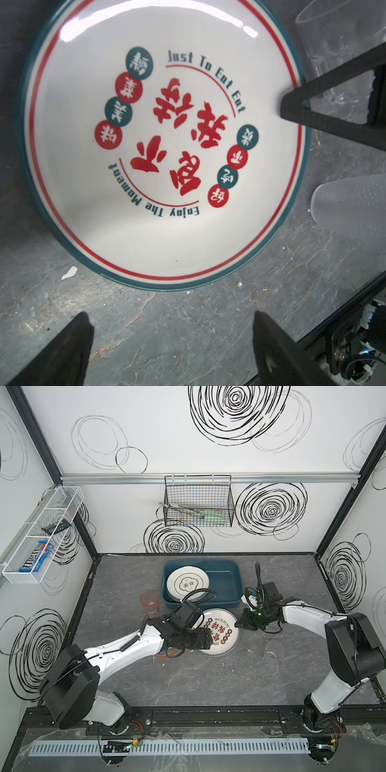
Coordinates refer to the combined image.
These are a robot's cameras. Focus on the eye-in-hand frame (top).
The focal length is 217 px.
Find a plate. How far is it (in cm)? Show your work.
Position in the image: (164, 144)
Edge pixels: (22, 145), (308, 145)
Span in pixels = 308 - 22 = 286 px
Real span ~ 20.6 cm
Depth = focal length * real span / span in pixels = 217 * 20.6 / 286 = 15.6 cm
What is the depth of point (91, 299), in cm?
16.4
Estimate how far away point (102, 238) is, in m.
0.147
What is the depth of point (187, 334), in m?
0.205
